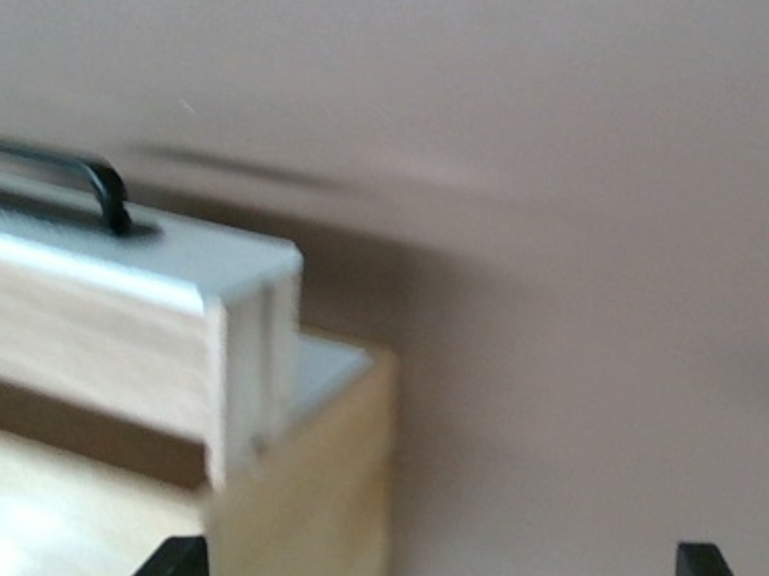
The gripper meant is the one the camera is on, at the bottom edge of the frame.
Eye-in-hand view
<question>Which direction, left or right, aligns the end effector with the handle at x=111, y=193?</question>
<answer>left</answer>
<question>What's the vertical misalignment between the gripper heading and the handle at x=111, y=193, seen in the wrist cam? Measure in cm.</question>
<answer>up by 7.0 cm</answer>
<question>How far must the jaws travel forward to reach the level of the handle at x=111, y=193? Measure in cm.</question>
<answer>24.1 cm</answer>
